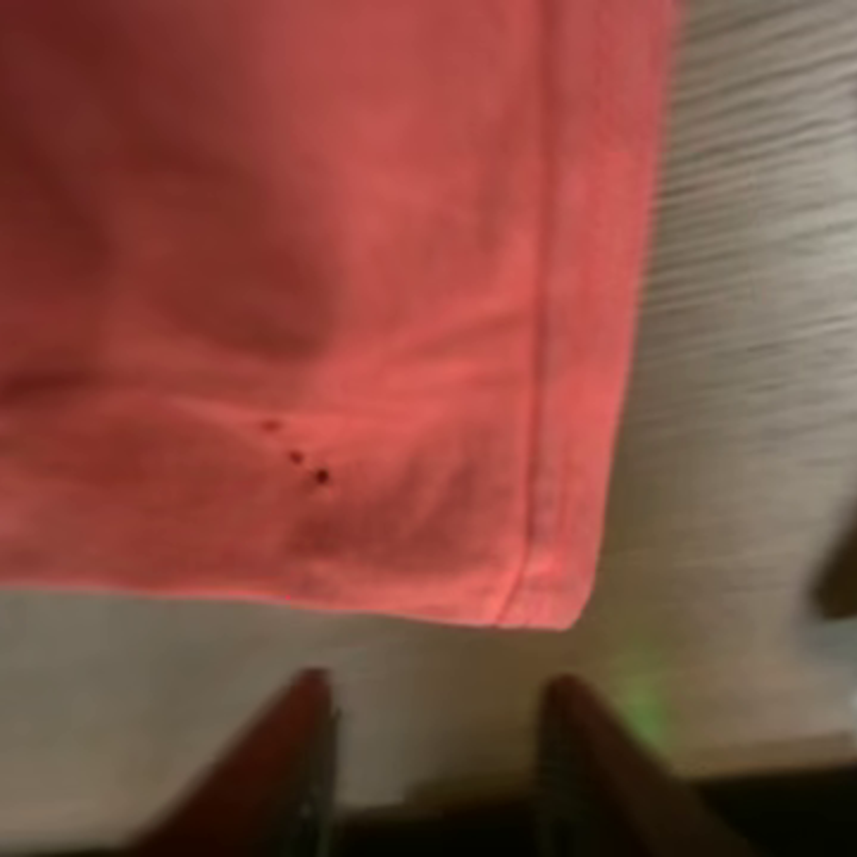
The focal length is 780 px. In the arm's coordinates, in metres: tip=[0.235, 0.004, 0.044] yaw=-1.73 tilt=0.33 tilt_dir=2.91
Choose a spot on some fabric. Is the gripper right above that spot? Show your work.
Fabric: at (160, 289)
Going straight down, the gripper lands at: (446, 401)
Gap right in the picture ≈ -0.046 m
Gap up in the picture ≈ 0.021 m
Picture right, in the arm's axes = (cos(yaw), sin(yaw)) = (cos(-1.73), sin(-1.73)) = (-0.159, -0.987)
Picture up, in the arm's axes = (-sin(yaw), cos(yaw)) = (0.987, -0.159)
Move = gap right × picture right + gap up × picture up = -0.046 × (-0.159, -0.987) + 0.021 × (0.987, -0.159) = (0.028, 0.042) m
New position = tip + move = (0.235, 0.004) + (0.028, 0.042) = (0.263, 0.046) m
Length of the move = √(0.028² + 0.042²) = 0.050 m
Lined up (within 0.02 m)? 0.050 ≥ 0.02, so no
